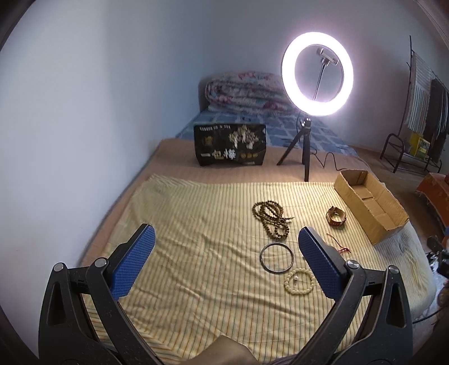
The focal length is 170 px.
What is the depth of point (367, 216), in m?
0.326
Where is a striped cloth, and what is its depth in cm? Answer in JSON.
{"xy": [203, 285], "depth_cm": 26.5}
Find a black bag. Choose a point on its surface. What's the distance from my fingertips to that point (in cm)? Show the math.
Where the fingertips would meet: at (224, 222), depth ≈ 13.1 cm
Black bag: at (240, 143), depth ≈ 55.8 cm
Forward = object depth - fingertip depth = 55.8 - 13.1 = 42.7 cm
Right of the fingertips ≈ 5.3 cm
Down from the fingertips ≈ -14.4 cm
Total distance = sqrt(forward^2 + right^2 + down^2) = sqrt(42.7^2 + 5.3^2 + (-14.4)^2) = 45.4 cm
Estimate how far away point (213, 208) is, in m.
0.422
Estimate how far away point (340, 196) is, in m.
0.454
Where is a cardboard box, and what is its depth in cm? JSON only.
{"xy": [364, 185], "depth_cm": 49.3}
